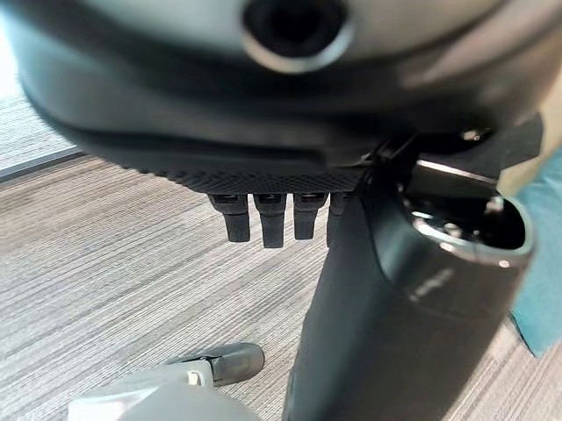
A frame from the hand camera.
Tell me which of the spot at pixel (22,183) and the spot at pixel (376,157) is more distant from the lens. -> the spot at pixel (22,183)
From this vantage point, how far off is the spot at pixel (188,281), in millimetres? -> 525 millimetres
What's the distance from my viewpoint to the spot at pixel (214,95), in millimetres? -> 51 millimetres
